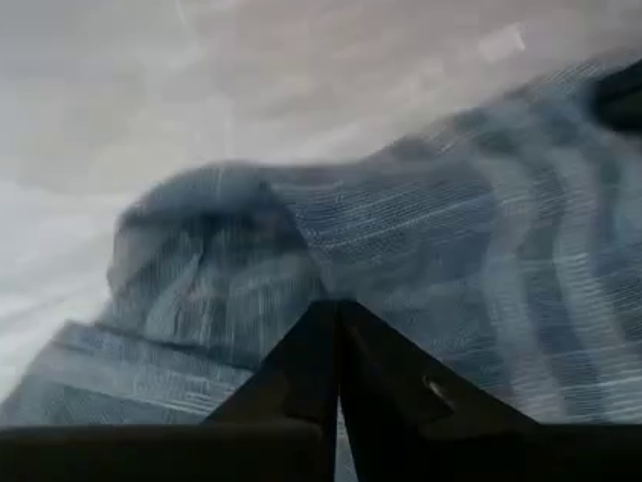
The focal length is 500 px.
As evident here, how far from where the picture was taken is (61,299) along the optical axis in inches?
5.17

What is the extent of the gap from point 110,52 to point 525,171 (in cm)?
12.6

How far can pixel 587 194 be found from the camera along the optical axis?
0.144 m

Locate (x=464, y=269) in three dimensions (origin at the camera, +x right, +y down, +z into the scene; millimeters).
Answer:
(39, 8, 138)

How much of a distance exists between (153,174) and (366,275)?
67 millimetres

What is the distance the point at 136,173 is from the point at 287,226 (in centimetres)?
4.6

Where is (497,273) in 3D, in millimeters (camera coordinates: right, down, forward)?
(48, 9, 139)

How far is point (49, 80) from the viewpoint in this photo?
140 millimetres

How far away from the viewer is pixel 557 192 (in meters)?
0.143

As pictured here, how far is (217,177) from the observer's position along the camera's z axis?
139 mm

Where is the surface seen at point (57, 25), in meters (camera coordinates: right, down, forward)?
(-0.079, -0.065, 0.142)

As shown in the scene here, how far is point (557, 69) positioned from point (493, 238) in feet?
0.181

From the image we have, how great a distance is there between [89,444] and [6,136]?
13.6 cm

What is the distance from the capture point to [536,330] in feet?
0.448

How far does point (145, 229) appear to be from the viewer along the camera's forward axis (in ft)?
0.443

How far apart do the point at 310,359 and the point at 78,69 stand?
118mm

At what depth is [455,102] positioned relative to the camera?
0.479 ft

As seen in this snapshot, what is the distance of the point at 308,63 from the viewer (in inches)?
5.73
